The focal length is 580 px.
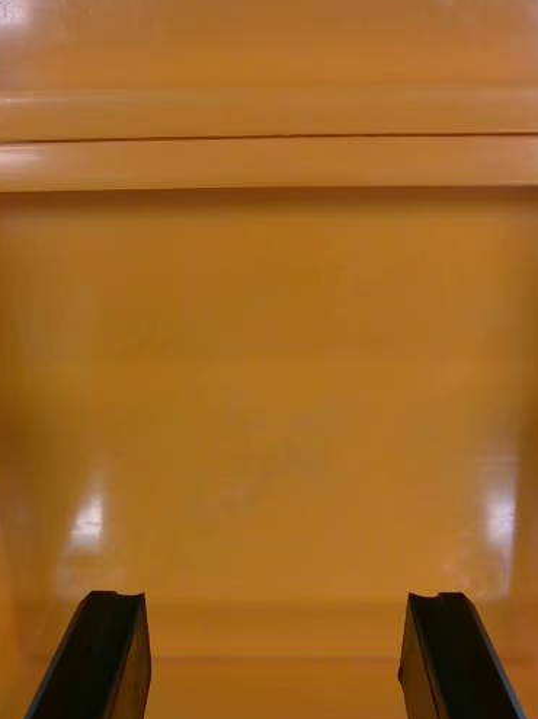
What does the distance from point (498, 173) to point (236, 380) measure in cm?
14.9

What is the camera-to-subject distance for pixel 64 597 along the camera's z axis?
0.326 m

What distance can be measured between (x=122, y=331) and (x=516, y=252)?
7.20 inches

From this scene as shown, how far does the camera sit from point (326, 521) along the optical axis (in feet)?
0.999

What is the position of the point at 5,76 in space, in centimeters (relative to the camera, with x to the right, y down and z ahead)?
(-10.9, -11.7, 23.0)

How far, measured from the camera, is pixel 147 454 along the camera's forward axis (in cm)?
29.2

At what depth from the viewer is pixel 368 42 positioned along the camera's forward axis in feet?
0.733

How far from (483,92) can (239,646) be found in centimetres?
30.8

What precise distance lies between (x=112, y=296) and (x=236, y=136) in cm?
11.3

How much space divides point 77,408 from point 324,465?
126mm

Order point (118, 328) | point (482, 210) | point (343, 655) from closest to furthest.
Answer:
point (482, 210)
point (118, 328)
point (343, 655)

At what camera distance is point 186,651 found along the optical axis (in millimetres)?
338

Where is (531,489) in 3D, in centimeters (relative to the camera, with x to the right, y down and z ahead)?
(13.5, 6.7, 29.5)

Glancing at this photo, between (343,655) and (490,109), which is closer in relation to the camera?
(490,109)

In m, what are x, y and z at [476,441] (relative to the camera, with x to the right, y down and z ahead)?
(0.103, 0.041, 0.286)

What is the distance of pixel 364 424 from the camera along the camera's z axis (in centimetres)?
28.4

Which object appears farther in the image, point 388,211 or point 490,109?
point 388,211

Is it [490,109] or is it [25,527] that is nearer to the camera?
[490,109]

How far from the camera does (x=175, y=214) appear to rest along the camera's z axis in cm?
24.9

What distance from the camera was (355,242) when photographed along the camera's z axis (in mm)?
252

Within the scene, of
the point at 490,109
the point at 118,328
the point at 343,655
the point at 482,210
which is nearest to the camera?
the point at 490,109

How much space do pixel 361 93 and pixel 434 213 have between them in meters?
0.088

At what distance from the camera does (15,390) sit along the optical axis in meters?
0.281
